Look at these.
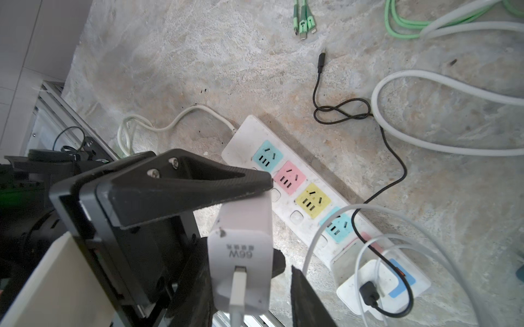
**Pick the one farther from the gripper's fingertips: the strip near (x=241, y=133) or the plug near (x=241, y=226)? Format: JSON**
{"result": "strip"}

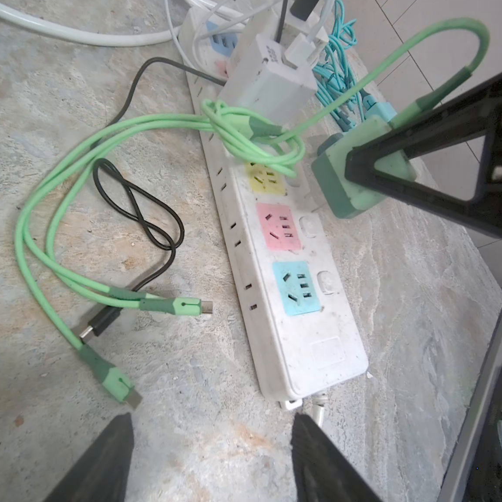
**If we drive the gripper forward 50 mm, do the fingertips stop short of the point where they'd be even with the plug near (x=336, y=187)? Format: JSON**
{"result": true}

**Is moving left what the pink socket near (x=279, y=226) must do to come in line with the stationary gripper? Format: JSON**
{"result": true}

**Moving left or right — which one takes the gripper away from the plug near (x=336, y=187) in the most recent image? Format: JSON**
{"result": "left"}

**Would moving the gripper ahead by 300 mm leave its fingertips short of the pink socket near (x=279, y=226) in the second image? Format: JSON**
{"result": false}

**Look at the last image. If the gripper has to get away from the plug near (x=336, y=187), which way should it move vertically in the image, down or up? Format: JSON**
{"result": "down"}

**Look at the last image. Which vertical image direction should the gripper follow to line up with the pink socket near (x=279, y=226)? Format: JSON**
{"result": "up"}

